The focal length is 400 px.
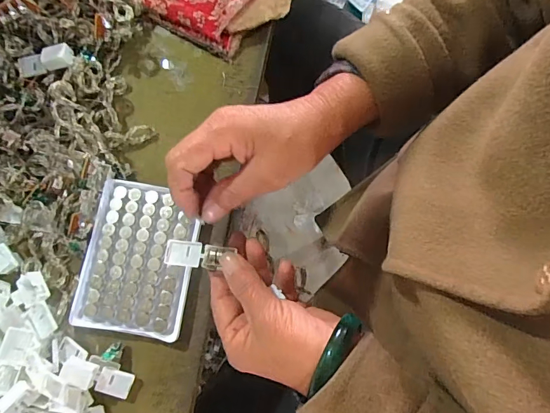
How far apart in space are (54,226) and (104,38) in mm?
178

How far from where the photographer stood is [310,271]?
3.383 feet

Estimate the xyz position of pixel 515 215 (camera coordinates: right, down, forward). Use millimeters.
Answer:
(120, 4, 200)

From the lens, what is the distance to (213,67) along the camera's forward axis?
39.8 cm

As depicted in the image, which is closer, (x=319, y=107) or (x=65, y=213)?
(x=319, y=107)

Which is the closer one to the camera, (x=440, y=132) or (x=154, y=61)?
(x=440, y=132)

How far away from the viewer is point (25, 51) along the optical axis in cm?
37.0

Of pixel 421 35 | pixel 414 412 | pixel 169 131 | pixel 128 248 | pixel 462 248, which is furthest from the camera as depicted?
pixel 169 131

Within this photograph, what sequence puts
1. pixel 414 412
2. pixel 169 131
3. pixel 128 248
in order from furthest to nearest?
pixel 169 131
pixel 128 248
pixel 414 412

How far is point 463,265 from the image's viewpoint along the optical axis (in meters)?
0.215

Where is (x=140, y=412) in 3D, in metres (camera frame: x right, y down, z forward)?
(-0.111, 0.170, 0.331)

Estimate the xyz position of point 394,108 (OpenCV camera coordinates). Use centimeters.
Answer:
(8.9, -7.3, 29.6)

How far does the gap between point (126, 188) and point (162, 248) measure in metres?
0.064

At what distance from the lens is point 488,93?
251 mm

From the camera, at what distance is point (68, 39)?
0.374 m

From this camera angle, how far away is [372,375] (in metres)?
0.257

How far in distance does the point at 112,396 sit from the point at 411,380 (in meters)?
0.232

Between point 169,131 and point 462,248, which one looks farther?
point 169,131

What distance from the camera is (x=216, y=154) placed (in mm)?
270

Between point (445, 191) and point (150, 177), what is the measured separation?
0.260 m

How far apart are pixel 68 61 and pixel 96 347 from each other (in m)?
0.252

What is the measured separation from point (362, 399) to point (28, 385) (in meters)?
0.258

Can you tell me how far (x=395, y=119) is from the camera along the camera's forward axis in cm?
31.0
